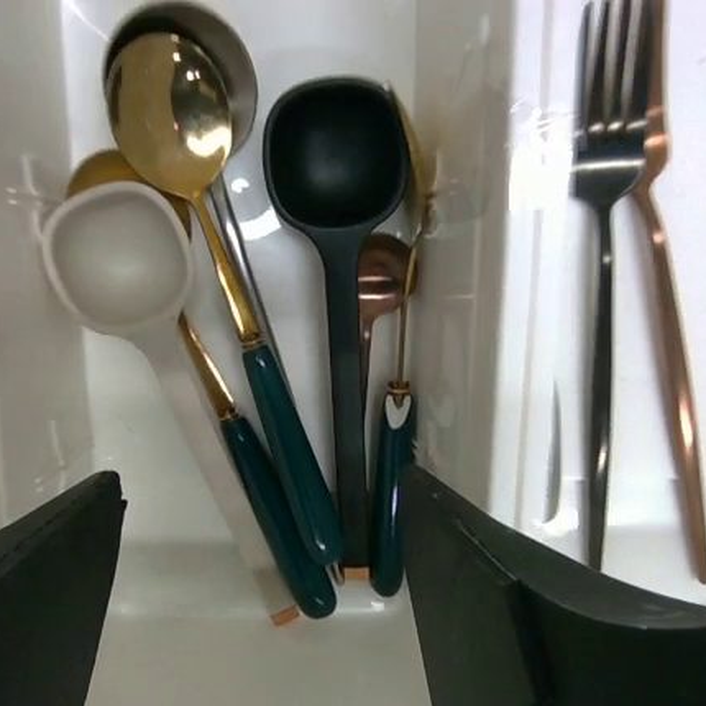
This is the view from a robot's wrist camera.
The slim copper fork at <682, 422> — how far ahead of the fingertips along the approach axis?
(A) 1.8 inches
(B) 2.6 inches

B

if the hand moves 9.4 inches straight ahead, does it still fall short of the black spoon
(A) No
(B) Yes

A

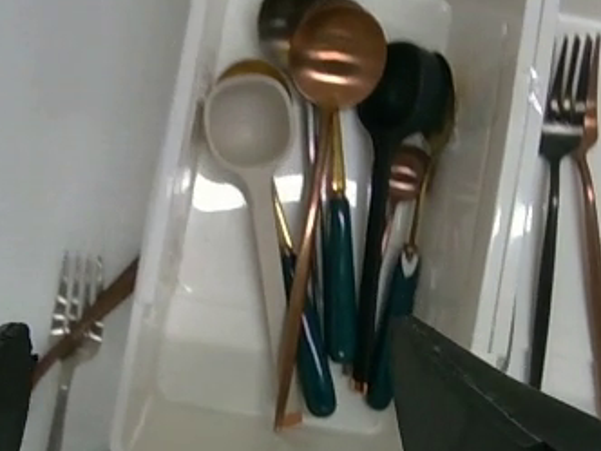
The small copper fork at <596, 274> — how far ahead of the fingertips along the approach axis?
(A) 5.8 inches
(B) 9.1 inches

A

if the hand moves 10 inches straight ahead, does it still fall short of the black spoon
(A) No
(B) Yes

A

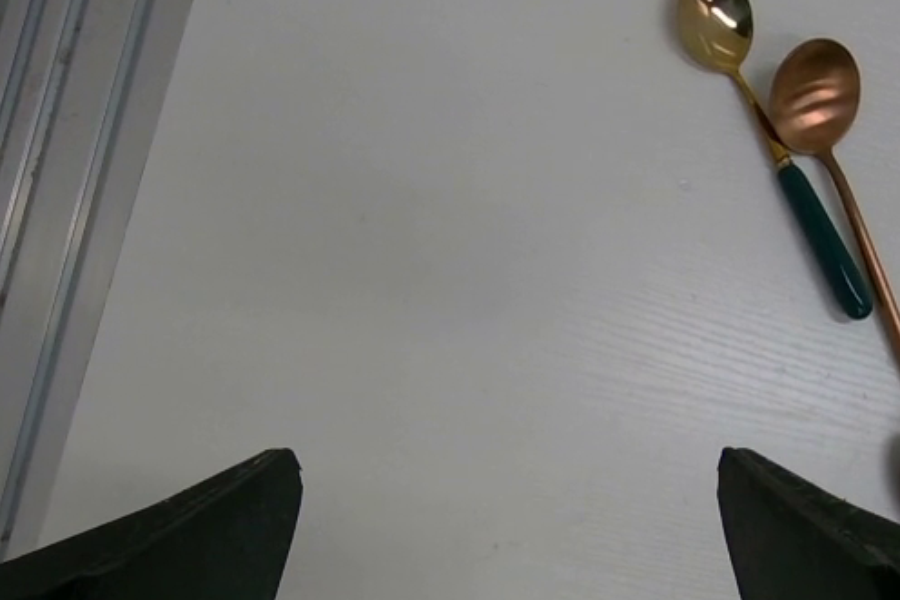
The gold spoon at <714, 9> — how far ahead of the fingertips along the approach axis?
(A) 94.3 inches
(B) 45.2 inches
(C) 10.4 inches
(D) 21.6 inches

C

